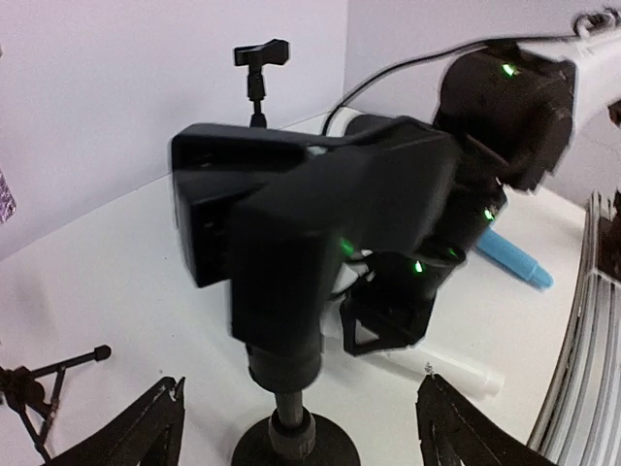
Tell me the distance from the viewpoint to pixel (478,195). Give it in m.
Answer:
0.176 m
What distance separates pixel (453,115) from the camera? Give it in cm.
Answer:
18.2 cm
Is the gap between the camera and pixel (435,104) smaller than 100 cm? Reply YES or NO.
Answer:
YES
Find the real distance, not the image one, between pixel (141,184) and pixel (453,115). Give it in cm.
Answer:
60.3 cm
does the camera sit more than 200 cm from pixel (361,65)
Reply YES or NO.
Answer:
NO
